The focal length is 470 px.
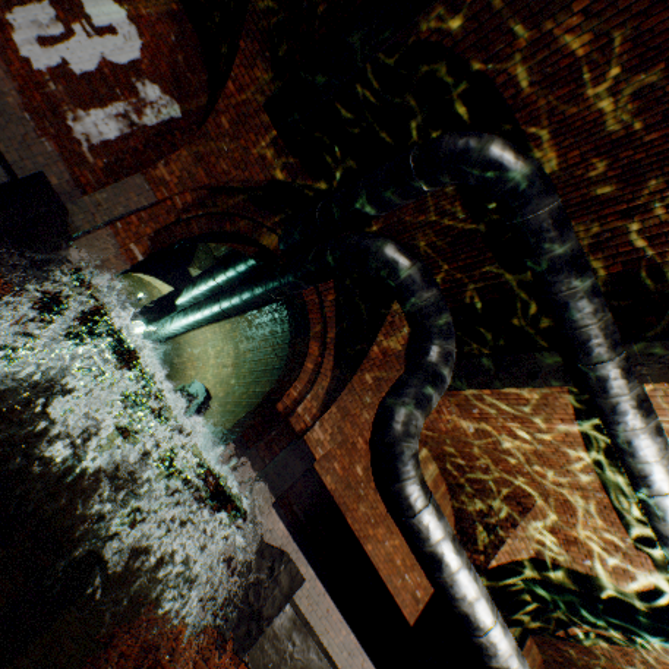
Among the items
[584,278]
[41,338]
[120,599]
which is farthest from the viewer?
[584,278]

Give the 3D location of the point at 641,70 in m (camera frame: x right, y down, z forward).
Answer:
(2.96, -2.58, 4.81)

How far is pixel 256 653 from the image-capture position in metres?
4.84

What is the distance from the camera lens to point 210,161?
24.1 feet

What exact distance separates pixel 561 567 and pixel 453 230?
6.59 metres

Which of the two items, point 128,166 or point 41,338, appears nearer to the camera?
point 41,338

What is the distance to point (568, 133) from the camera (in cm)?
548

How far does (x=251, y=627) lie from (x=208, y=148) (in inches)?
260

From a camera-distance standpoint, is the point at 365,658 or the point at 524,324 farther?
the point at 365,658

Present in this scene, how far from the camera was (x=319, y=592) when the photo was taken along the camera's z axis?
8114 millimetres

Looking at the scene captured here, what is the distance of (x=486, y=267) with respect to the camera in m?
6.95

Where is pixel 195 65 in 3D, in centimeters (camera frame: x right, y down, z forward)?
(-247, -475, 785)

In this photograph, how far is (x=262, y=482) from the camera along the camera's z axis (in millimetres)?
7471

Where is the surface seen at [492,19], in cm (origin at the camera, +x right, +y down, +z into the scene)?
(166, -338, 509)

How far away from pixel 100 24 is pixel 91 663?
8400 mm

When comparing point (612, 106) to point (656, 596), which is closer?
point (612, 106)

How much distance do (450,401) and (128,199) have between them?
6351mm

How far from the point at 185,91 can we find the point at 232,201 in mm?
2048

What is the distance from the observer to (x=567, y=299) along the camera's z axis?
5.79 meters

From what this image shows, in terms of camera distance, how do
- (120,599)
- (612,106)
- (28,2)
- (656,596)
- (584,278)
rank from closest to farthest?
(120,599)
(612,106)
(584,278)
(28,2)
(656,596)

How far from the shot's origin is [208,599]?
456 cm

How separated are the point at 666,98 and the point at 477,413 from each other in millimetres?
5230

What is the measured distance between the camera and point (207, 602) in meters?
4.54
